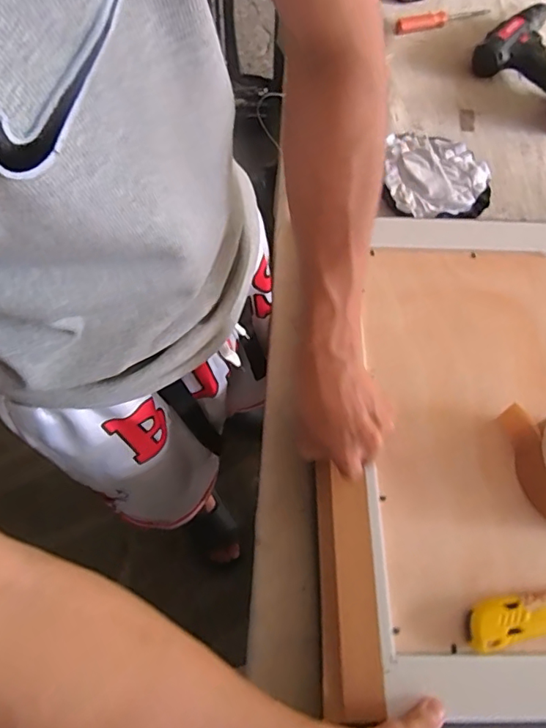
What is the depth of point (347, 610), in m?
0.415
